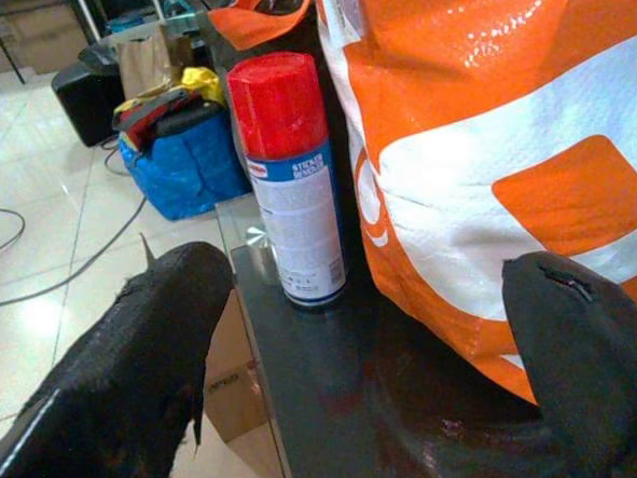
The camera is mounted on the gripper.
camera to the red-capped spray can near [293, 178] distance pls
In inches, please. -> Roughly 11.2 inches from the viewpoint.
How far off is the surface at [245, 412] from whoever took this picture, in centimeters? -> That's 85.5 centimeters.
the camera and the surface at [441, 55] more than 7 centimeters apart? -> yes
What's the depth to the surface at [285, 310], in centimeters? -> The depth is 36.6 centimeters.
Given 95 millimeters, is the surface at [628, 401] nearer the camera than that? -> yes
